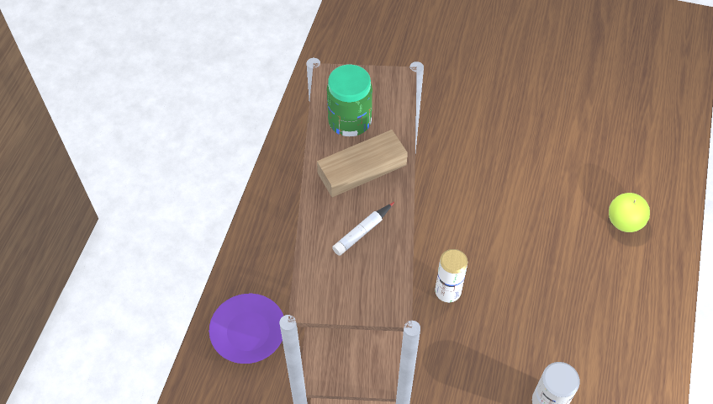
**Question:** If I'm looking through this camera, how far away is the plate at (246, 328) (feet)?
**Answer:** about 5.8 feet

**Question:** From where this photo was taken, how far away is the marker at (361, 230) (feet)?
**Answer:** about 4.1 feet

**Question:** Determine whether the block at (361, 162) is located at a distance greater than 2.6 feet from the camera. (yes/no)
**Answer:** yes

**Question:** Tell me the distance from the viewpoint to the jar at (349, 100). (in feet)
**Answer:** about 4.2 feet

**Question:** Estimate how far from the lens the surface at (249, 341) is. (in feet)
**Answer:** about 5.8 feet

